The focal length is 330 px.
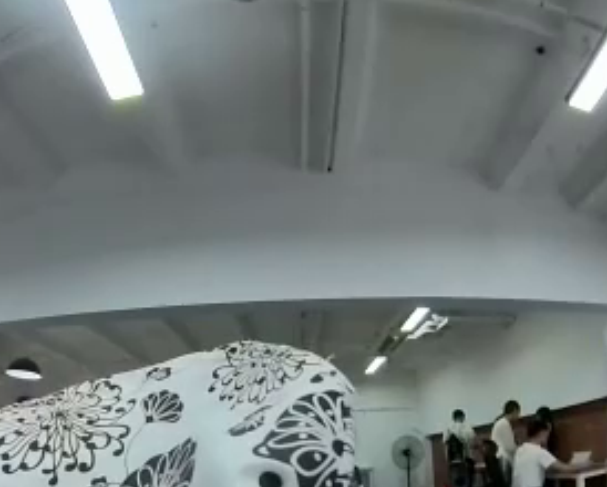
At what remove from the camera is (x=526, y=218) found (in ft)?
9.051

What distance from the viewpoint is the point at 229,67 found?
7.270ft

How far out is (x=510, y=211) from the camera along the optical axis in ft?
9.124

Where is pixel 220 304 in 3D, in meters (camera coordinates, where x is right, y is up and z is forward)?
(-0.580, -0.409, 2.293)

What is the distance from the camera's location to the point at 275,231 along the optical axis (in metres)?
2.579

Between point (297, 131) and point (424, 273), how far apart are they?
1394 millimetres

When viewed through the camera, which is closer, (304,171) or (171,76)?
(171,76)

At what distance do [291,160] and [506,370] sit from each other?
3438mm

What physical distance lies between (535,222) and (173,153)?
2.970 m

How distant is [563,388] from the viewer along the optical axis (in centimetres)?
276.1

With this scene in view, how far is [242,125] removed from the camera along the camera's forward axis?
2.579m

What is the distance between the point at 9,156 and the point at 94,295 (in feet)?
4.955

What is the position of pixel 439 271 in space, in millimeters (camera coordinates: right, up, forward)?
(998, -164, 2462)

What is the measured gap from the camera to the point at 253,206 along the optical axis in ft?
8.769

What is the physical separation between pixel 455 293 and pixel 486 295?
0.817 ft

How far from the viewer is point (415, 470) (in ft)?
13.368

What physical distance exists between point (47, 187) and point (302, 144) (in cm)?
231.8

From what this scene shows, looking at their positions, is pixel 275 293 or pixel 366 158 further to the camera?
pixel 366 158

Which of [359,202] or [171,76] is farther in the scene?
[359,202]

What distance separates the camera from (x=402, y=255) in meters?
2.513

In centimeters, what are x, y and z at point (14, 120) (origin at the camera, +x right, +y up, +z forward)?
(-213.8, 114.8, 216.6)
